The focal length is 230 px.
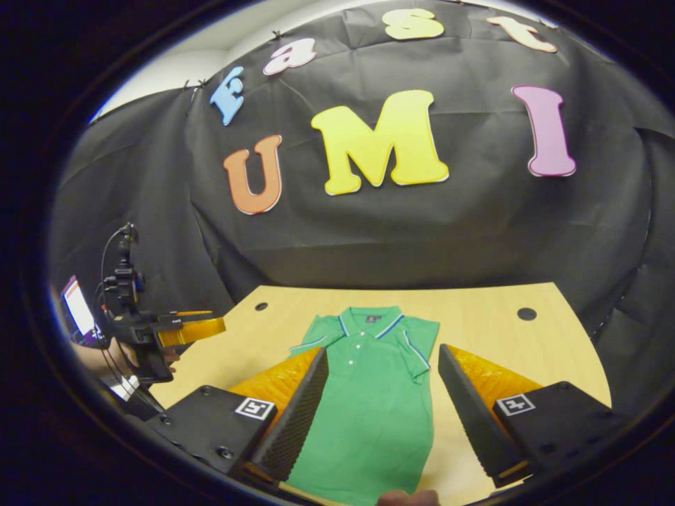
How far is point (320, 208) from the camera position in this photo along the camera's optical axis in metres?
0.687

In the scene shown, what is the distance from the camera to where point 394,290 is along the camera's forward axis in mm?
710

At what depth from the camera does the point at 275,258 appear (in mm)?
842

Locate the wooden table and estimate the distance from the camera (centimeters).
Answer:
(492, 329), 40.8 centimeters

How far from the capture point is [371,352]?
0.464 metres

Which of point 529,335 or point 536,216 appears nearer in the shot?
point 529,335

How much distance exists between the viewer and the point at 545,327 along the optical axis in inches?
12.96

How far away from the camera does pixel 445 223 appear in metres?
0.549

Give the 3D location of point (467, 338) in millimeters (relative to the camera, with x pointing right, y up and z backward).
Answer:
(286, -223, -417)

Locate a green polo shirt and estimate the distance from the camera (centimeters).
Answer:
(369, 408), 31.6 centimeters

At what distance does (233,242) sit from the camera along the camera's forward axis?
0.904 m

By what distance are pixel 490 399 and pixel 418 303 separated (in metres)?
0.578

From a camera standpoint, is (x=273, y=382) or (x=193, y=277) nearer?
(x=273, y=382)

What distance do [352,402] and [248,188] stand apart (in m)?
0.812

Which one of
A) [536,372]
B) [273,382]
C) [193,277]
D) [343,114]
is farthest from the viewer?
[193,277]

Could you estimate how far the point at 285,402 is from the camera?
0.261 ft

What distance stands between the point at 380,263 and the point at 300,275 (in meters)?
0.316

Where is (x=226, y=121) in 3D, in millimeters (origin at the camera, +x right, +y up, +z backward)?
(-506, 620, -711)

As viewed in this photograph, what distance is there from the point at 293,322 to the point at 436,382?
18.00 inches
